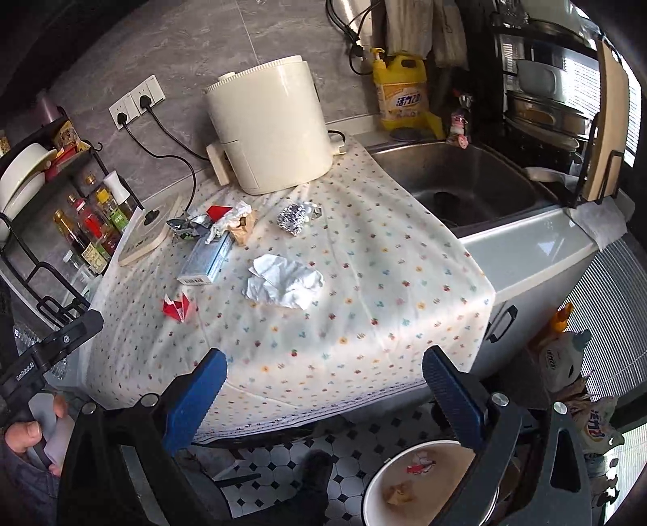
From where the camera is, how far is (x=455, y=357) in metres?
0.301

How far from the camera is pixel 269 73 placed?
0.964 ft

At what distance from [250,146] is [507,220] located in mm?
444

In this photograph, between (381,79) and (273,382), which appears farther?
(381,79)

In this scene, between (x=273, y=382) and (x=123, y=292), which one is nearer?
(x=273, y=382)

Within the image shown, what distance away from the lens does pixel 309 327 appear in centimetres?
26.5

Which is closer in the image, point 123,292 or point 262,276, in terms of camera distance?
point 262,276

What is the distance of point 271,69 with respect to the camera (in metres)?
0.290

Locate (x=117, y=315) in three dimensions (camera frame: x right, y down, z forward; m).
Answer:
(-0.416, 0.078, 0.370)

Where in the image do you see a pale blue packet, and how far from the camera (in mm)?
(208, 259), 349 mm

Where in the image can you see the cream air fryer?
(271,126)

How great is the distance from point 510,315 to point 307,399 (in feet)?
1.125

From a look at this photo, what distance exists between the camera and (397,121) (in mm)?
538

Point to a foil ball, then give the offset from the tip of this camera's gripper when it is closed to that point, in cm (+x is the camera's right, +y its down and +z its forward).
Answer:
(293,219), offset (-4.2, -11.8, 21.2)

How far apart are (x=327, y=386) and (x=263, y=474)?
1.024 metres

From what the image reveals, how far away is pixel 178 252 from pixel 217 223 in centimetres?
17.3

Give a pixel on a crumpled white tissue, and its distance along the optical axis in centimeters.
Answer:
(283, 281), 30.2 centimeters

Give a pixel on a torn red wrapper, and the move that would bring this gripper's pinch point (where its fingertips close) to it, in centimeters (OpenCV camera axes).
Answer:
[178,310], offset (-21.7, 1.3, 19.6)

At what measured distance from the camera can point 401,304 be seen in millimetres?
252

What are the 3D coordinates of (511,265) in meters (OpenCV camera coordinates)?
(0.239, -0.015, 0.249)

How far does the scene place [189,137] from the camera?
536 millimetres

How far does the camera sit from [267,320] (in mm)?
286

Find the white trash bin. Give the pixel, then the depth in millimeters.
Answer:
[376, 486], 330 millimeters
